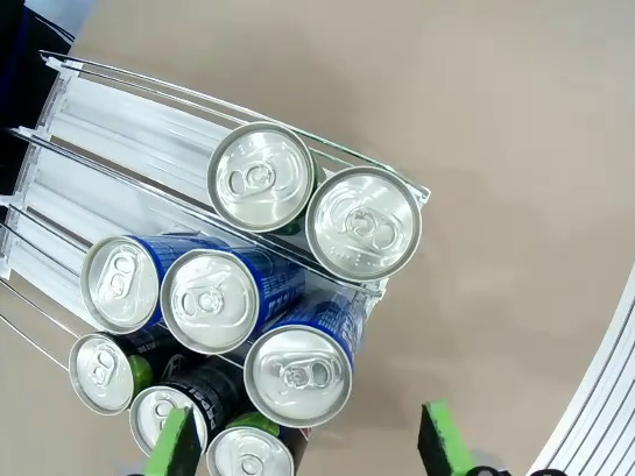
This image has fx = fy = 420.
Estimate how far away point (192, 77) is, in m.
0.330
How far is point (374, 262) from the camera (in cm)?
18.5
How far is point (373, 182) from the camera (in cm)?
18.2
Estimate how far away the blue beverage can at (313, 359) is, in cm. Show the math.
True size ≈ 4.9 cm
Opposite edges: (252, 347), (353, 368)
Apparent size = √((353 − 252)² + (368 − 347)²) = 103 px
Distance from the camera = focal length × true size / apparent size = 420 × 4.9 / 103 = 20.0 cm
